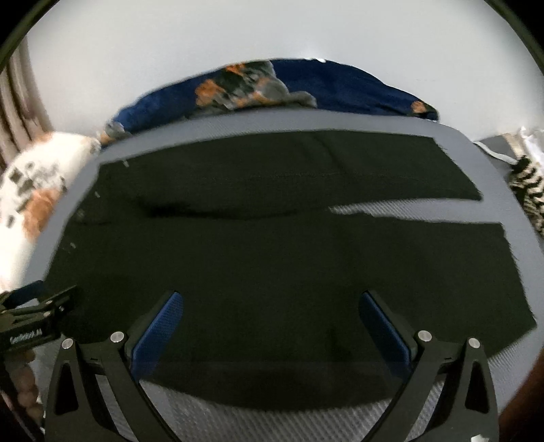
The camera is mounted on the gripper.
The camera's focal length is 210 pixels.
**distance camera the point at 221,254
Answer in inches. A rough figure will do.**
8 inches

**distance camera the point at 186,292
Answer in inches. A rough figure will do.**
8 inches

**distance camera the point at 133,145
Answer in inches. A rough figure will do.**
17 inches

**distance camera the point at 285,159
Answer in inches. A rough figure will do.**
12 inches

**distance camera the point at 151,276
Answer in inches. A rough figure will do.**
8 inches

